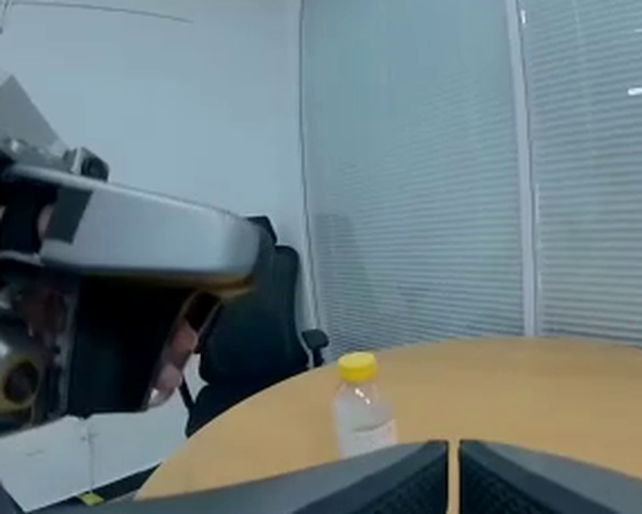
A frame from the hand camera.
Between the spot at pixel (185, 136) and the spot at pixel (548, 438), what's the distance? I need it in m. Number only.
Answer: 1.84
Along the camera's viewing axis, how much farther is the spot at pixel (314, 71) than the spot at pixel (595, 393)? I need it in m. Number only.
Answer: 1.15
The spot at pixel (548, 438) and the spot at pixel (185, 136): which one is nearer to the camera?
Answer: spot at pixel (548, 438)
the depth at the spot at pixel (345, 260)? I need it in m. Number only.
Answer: 1.48
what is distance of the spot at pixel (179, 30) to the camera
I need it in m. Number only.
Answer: 1.63
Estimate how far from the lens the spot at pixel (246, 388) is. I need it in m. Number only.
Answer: 1.50
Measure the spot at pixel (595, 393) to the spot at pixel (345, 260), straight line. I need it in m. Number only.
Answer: 1.14
